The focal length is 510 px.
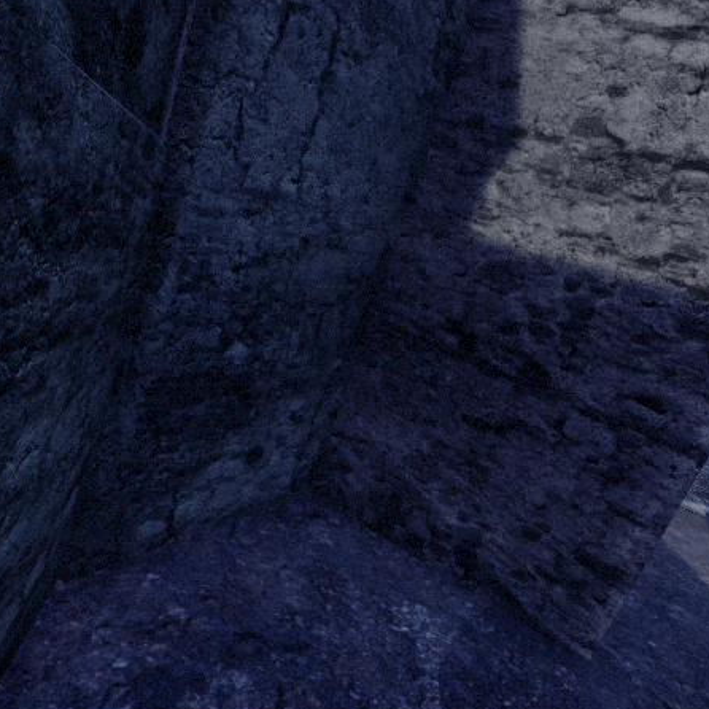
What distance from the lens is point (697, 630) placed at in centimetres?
478

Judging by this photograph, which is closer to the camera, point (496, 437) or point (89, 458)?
point (89, 458)

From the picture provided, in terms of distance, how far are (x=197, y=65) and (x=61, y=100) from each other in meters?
1.24

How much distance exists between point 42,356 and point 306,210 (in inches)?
81.6

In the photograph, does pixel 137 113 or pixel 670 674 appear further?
pixel 670 674

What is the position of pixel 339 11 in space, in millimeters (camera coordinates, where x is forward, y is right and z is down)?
(2835, -99, -1762)

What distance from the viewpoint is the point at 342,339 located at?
4.12m

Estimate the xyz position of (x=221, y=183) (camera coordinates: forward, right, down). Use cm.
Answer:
(251, -66, -82)

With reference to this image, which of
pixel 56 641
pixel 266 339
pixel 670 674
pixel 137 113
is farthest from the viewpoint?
pixel 670 674

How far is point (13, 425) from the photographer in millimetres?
1283

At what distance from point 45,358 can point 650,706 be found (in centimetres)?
416

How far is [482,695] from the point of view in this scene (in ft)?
9.40

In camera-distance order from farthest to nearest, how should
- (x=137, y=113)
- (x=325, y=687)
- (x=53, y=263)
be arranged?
(x=325, y=687) > (x=137, y=113) > (x=53, y=263)

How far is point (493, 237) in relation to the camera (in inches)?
156

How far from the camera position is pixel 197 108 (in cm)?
225

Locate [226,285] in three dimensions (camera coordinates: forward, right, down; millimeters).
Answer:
(2783, -714, -371)

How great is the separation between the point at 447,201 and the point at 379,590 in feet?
9.67

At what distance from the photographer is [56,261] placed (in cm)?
130

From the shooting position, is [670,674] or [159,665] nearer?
[159,665]

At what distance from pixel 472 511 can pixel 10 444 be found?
11.2ft

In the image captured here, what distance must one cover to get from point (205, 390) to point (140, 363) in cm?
55

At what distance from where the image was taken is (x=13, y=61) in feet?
2.99

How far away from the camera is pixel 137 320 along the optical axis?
233 cm
